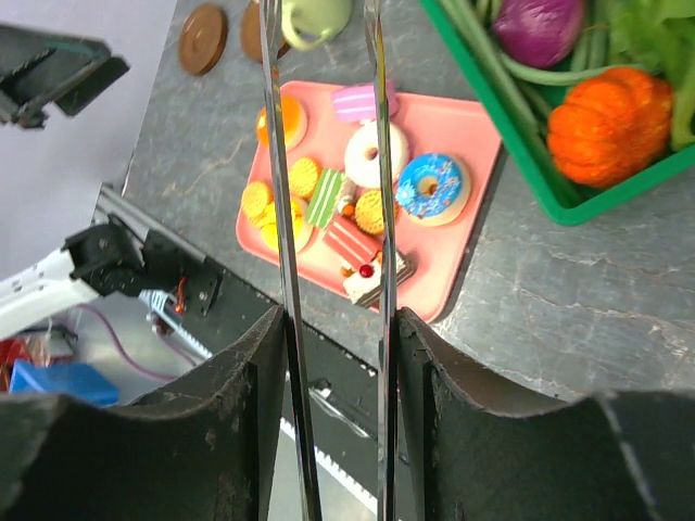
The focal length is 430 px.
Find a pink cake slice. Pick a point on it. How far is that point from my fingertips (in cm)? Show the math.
Where the fingertips would meet: pixel (339, 312), depth ≈ 14.9 cm
Pink cake slice: pixel (358, 249), depth ≈ 43.3 cm
Forward = object depth − fingertip depth = 43.3 − 14.9 = 28.4 cm
Right of the fingertips ≈ 1.6 cm
Down from the fingertips ≈ -3.1 cm
Total distance = √(forward² + right² + down²) = √(28.4² + 1.6² + (-3.1)²) = 28.6 cm
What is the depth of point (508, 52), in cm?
34.3
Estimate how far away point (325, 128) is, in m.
0.50
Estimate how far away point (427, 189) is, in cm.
39.6
